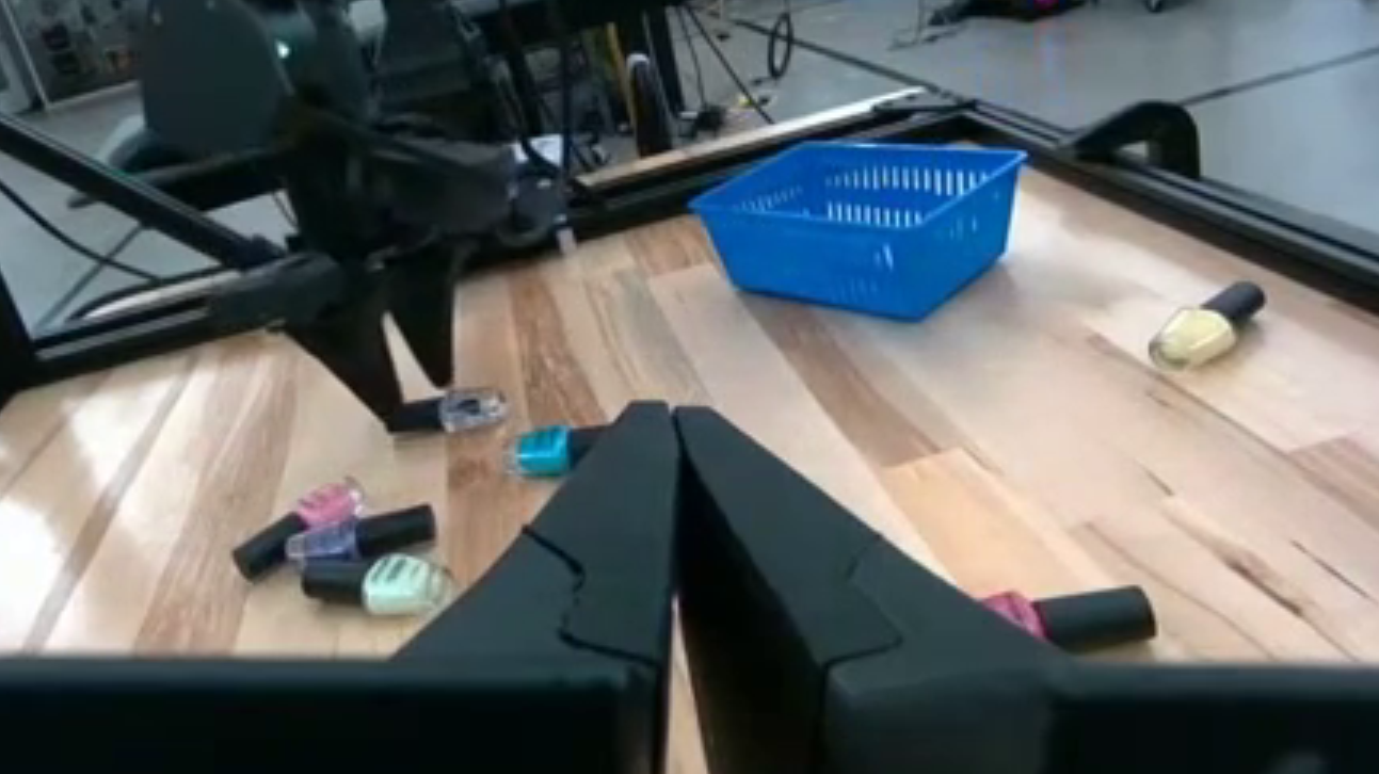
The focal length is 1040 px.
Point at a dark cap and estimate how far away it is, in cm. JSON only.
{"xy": [334, 580], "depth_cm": 41.2}
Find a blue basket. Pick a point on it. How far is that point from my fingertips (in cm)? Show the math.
Where the fingertips would meet: at (678, 444), depth ≈ 10.9 cm
Blue basket: at (862, 228), depth ≈ 50.3 cm
Ahead = object depth − fingertip depth = 50.3 − 10.9 = 39.4 cm
Right of the fingertips ≈ 12.8 cm
Down from the fingertips ≈ -3.8 cm
Distance = √(ahead² + right² + down²) = √(39.4² + 12.8² + (-3.8)²) = 41.6 cm
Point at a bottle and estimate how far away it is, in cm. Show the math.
Pixel: (398, 586)
Edge pixels: (302, 583), (452, 583)
Span in pixels = 452 − 302 = 150 px
True span ≈ 6.2 cm
Distance = focal length × true span / span in pixels = 1040 × 6.2 / 150 = 43.0 cm
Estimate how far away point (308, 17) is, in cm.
43.7
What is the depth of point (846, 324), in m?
0.54
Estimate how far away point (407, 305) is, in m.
0.55
